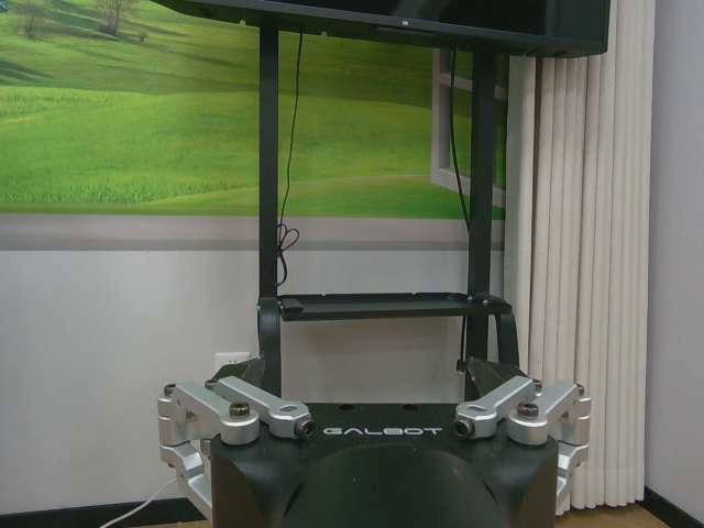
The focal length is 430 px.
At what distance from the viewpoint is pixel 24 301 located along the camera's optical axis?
97.1cm

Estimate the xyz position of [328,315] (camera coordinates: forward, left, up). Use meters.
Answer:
(0.806, 0.036, -0.088)

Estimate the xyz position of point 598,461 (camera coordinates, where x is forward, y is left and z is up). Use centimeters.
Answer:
(109.9, -64.7, -49.9)

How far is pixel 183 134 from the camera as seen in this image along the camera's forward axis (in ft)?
3.307

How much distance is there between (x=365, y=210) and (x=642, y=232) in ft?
2.310

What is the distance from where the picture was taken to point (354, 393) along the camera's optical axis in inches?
44.38

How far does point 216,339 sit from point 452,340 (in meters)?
0.618

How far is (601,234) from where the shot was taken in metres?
1.063

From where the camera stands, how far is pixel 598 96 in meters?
1.043

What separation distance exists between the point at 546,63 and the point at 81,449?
1.443 m

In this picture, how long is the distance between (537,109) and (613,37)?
0.254 m

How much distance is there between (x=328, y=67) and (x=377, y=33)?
0.707 feet

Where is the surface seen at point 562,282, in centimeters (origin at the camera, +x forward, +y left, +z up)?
(105.6, -53.0, -3.5)

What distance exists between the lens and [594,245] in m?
1.063

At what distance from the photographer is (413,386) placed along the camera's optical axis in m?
1.157

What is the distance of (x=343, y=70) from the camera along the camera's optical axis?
3.490ft

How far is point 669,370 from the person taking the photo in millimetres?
1075

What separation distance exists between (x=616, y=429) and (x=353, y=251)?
0.821 metres
